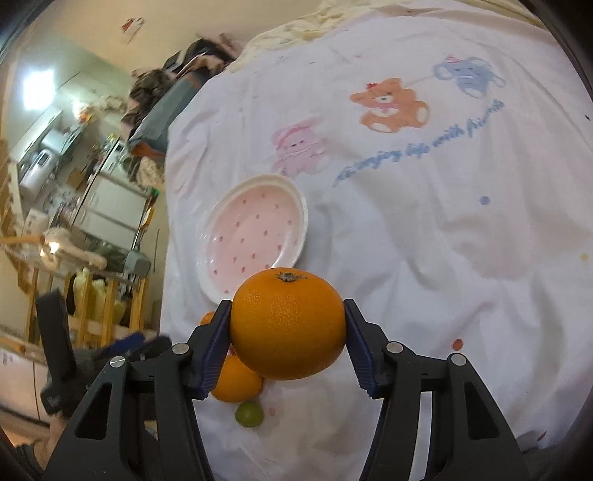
Of pixel column 125, row 165 and the big orange at column 288, row 329, which is a longer way from the camera? Pixel column 125, row 165
I'd like to know the distance between the big orange at column 288, row 329 and pixel column 412, row 72. 0.411 meters
Compute the depth of pixel column 412, row 72 in camera coordinates. 0.250 meters
What's the camera's distance to pixel column 358, row 225? 0.234 meters
Which object has the greater depth, pixel column 450, row 349 or pixel column 328, row 157? Pixel column 328, row 157
